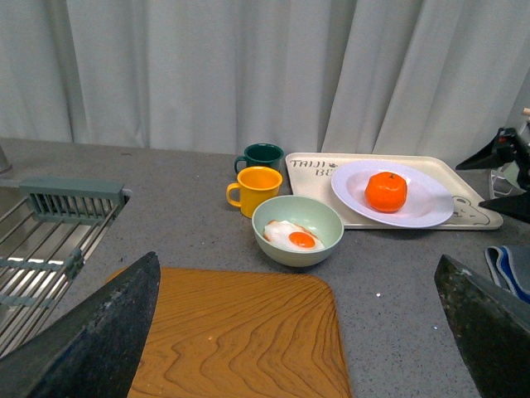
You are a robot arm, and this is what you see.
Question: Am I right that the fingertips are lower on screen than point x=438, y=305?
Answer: No

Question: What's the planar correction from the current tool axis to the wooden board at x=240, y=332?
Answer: 3.7cm left, 24.4cm down

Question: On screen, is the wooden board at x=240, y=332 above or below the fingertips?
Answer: Below

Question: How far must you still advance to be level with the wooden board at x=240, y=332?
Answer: Approx. 17.1cm

